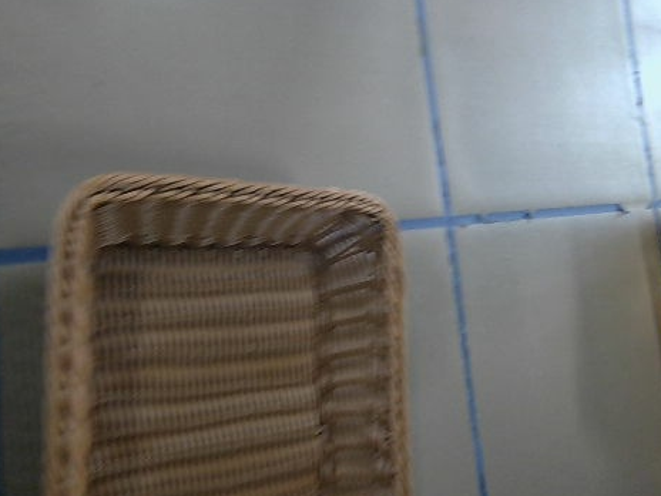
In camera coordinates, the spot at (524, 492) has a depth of 66.1 centimeters.
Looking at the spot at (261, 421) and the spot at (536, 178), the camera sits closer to the spot at (261, 421).
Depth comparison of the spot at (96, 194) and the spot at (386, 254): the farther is the spot at (386, 254).
